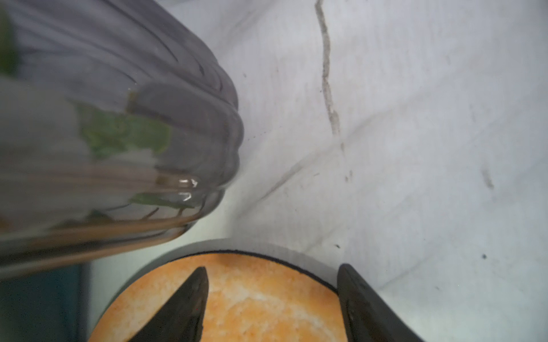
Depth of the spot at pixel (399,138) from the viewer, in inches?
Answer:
3.8
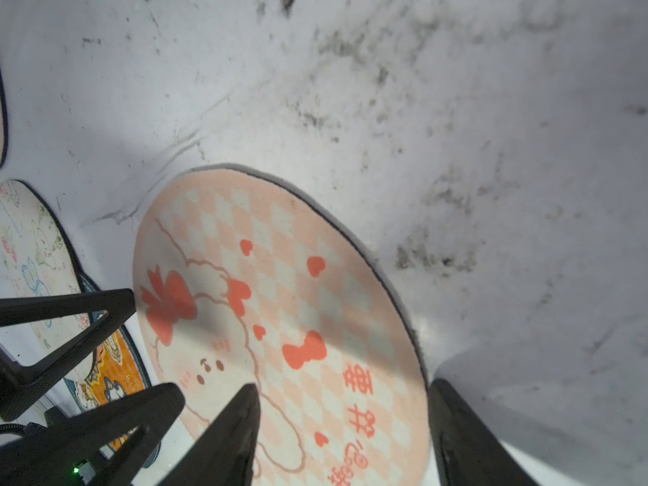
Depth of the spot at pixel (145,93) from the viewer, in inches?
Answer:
5.2
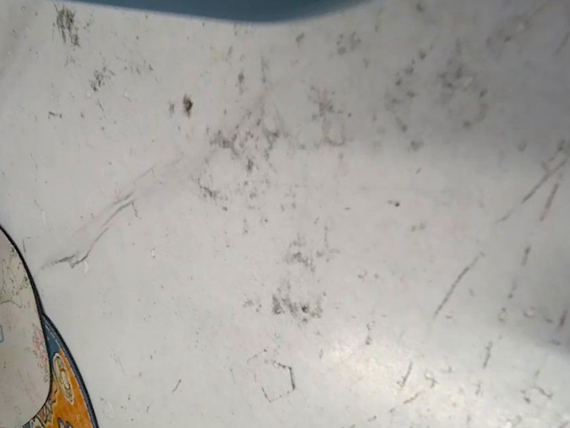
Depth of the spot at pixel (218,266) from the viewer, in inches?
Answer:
7.6
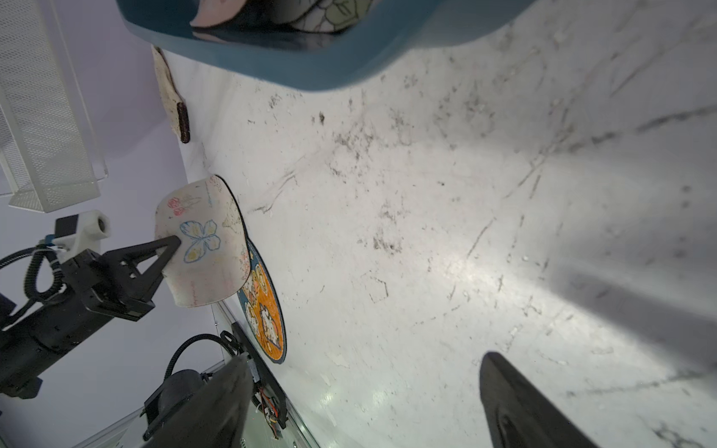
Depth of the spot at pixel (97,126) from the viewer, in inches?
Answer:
20.1
